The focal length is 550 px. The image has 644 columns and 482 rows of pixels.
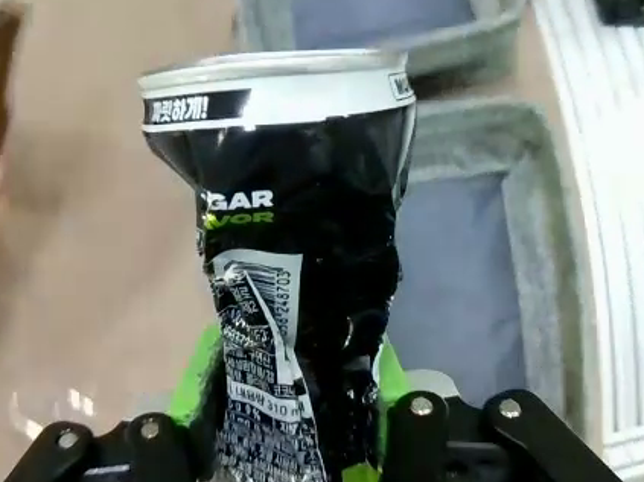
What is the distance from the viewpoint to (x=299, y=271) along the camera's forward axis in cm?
10.1

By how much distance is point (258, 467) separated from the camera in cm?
11.5

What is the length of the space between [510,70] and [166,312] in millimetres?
376

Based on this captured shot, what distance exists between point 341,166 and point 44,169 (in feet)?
1.644

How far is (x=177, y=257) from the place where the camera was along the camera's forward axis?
1.559 ft

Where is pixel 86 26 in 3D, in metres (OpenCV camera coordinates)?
(-0.250, -0.229, 0.522)

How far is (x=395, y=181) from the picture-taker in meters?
0.102

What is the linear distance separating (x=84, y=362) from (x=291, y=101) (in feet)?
1.509

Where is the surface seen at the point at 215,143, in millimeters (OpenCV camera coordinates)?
(-18, -16, 91)

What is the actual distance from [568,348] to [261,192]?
0.396 m

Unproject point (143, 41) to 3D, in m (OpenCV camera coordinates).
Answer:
(-0.177, -0.200, 0.510)

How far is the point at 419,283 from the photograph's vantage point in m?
0.443

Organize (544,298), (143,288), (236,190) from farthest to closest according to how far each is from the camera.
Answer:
1. (143,288)
2. (544,298)
3. (236,190)

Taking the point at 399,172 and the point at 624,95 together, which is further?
the point at 624,95

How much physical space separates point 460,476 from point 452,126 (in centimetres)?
33.5

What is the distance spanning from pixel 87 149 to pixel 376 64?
47.5 cm

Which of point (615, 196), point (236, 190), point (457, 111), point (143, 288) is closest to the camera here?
point (236, 190)

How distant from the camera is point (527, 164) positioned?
43.2 cm

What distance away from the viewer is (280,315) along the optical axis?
0.104 meters

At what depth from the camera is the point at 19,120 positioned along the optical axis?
517 millimetres

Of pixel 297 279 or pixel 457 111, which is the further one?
pixel 457 111

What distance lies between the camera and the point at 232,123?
90 mm

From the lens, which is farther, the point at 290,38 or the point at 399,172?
the point at 290,38
